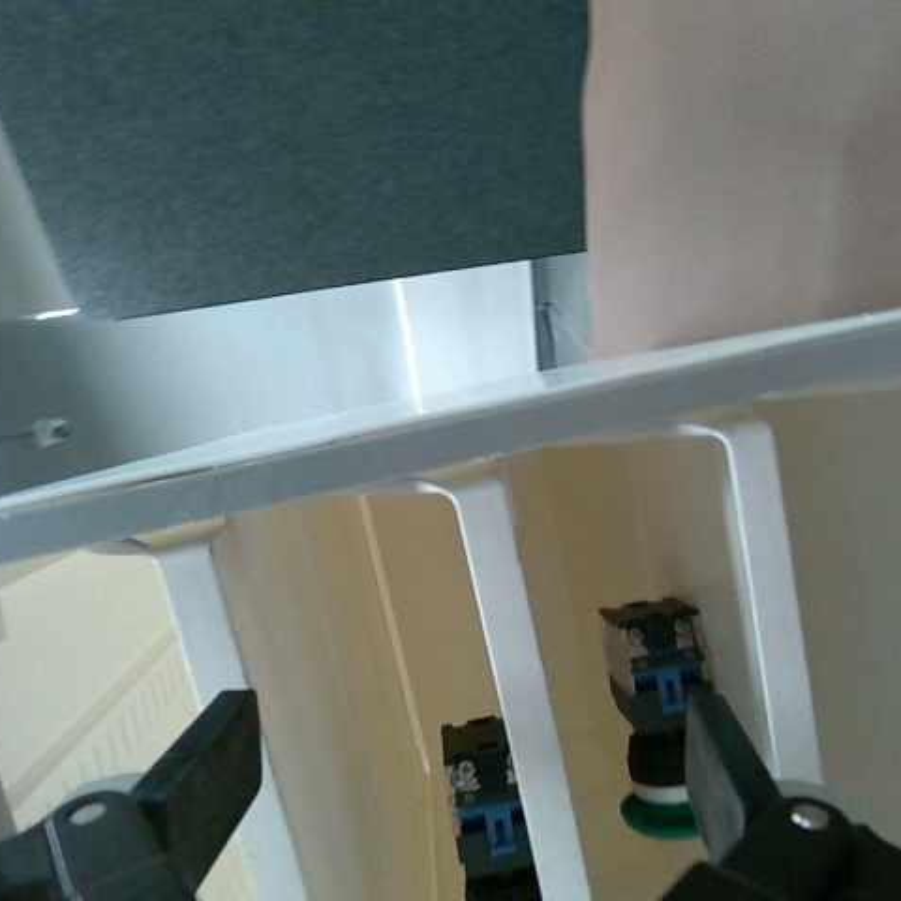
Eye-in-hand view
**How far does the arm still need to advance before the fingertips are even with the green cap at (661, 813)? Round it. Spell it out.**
Eight centimetres

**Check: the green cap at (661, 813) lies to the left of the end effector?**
No

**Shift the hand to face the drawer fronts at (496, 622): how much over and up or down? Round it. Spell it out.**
Right one centimetre, then up two centimetres

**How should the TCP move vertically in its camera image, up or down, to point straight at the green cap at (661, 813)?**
Down

